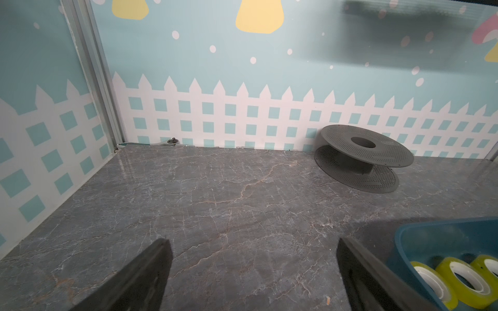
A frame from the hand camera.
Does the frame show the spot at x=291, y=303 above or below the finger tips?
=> below
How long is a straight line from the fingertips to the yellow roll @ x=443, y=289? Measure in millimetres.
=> 281 millimetres
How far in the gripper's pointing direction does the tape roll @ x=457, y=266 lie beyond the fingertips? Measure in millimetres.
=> 82 millimetres
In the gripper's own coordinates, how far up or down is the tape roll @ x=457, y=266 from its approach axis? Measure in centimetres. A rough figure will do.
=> 15 centimetres down
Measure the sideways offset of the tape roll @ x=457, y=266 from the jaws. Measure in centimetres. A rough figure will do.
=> 28 centimetres right
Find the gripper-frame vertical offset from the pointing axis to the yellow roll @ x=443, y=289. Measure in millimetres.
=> 148 millimetres down
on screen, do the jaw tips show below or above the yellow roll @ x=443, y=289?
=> above
